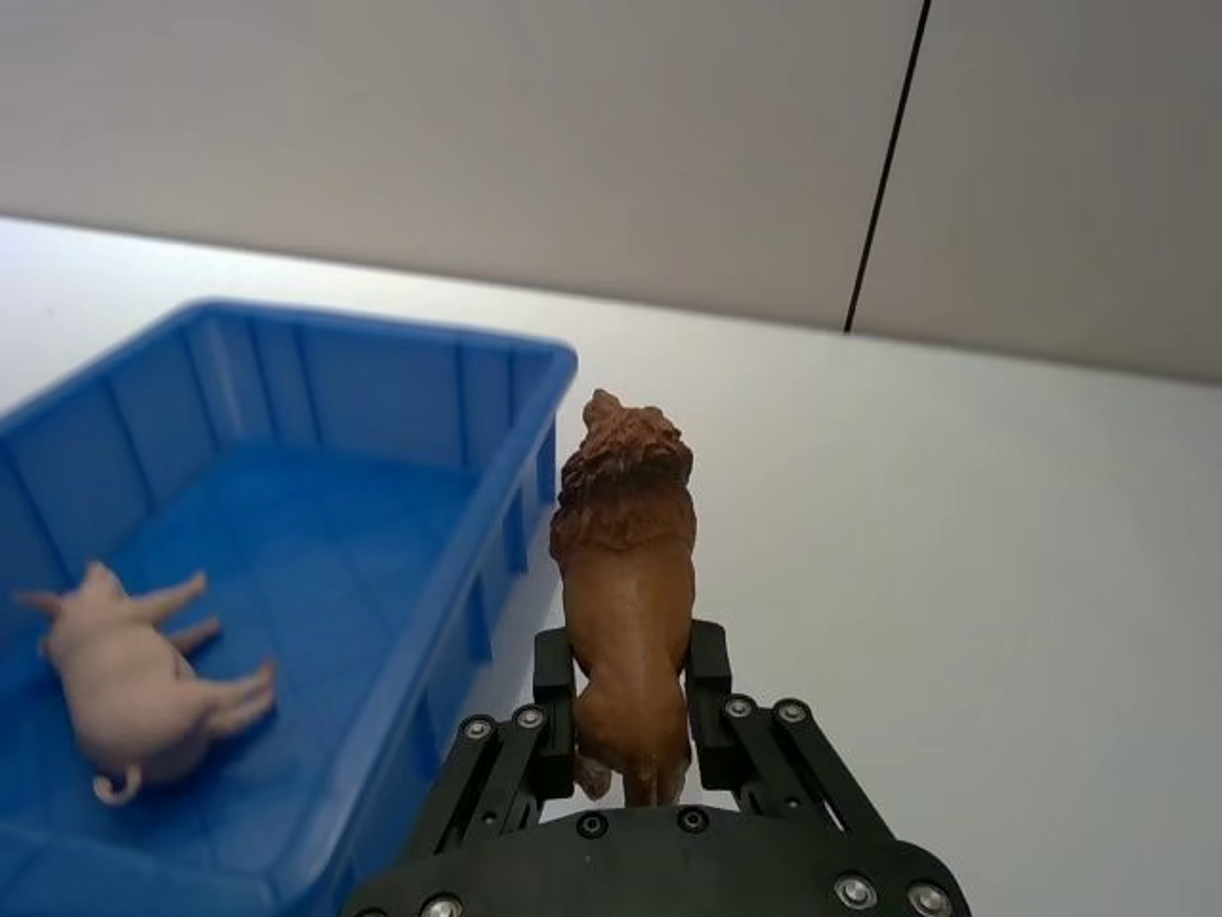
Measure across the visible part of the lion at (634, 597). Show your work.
Real size ~ 2.9 cm
Edge pixels: (562, 597), (694, 597)
Apparent size = 694 - 562 = 132 px
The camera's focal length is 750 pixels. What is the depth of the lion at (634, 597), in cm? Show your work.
Depth = focal length * real size / apparent size = 750 * 2.9 / 132 = 16.5 cm
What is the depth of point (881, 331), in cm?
52.0
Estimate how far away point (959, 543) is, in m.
0.35
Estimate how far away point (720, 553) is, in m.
0.33
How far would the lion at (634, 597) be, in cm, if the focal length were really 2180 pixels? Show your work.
Depth = focal length * real size / apparent size = 2180 * 2.9 / 132 = 47.9 cm
